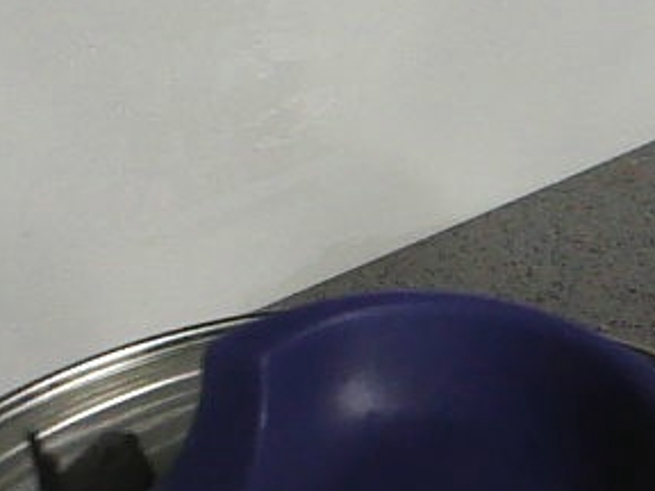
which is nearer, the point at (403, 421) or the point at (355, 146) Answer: the point at (403, 421)
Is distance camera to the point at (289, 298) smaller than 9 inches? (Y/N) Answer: N
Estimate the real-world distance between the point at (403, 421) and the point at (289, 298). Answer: 13.0 inches
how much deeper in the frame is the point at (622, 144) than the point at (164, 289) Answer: 3.5 inches
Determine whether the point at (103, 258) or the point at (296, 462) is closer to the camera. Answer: the point at (296, 462)
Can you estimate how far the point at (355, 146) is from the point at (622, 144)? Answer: 5.9 inches
